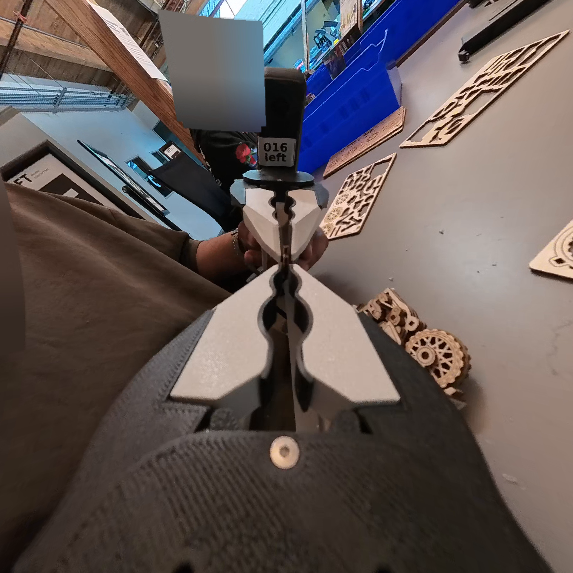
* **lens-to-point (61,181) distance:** 65.8 cm
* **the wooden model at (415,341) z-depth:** 14.9 cm
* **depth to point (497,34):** 37.7 cm
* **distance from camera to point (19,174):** 60.4 cm
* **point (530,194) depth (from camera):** 18.1 cm
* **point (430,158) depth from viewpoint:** 29.9 cm
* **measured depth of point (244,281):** 44.3 cm
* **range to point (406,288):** 20.4 cm
